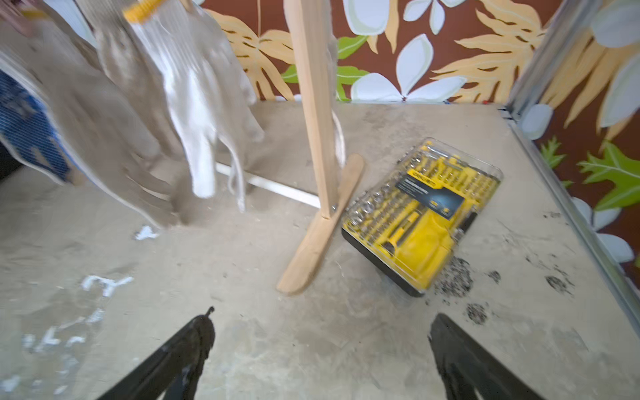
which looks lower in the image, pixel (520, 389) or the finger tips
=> pixel (520, 389)
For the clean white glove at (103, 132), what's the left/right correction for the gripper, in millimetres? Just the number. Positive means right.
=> -231
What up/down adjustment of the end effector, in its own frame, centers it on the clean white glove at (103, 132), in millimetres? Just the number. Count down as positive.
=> -41
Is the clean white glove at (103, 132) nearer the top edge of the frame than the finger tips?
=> yes
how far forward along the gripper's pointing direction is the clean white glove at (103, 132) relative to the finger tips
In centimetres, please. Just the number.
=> 17.8
